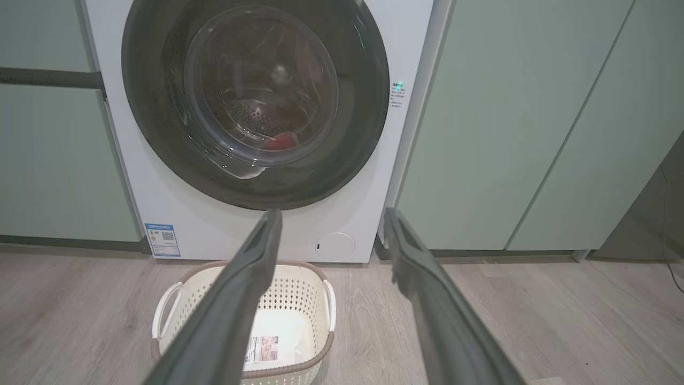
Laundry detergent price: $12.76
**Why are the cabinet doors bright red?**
They're pale green, not red.

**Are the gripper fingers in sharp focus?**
No, they look blurry.

**What's the distance between point 510,216 and the basket at 304,278? Measure in millimeters. Roughly is fine. Answer in JSON.**
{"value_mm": 640}

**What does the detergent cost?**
The detergent costs $12.76.

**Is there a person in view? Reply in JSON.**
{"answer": "no"}

**Which is farther from the spot the photo was taken from, point 87,64 or point 455,144? Answer in JSON.**
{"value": "point 455,144"}

